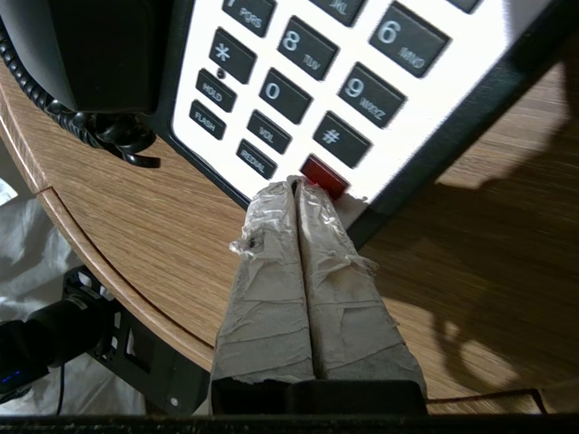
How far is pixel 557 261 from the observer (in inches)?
4.84

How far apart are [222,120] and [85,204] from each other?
0.576ft

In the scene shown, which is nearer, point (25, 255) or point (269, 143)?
point (269, 143)

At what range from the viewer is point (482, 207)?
5.02 inches

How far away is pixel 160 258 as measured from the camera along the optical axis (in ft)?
0.756

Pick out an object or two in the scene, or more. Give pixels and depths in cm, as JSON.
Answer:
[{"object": "red key", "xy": [324, 176], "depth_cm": 10.8}]

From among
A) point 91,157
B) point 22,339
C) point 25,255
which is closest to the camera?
point 91,157

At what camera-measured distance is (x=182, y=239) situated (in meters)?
0.210

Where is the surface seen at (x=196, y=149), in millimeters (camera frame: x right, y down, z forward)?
(-33, -23, 132)

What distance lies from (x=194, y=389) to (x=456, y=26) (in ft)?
1.664

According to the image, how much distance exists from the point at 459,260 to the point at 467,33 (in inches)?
3.43

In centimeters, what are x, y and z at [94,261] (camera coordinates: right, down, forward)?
(-14.1, 3.2, 26.7)

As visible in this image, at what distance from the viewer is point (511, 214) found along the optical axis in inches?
4.89

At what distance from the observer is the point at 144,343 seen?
515 mm

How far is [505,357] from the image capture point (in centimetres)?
14.4

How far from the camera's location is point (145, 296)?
25.7cm

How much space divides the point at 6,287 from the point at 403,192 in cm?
70.0

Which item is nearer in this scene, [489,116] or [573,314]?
[489,116]
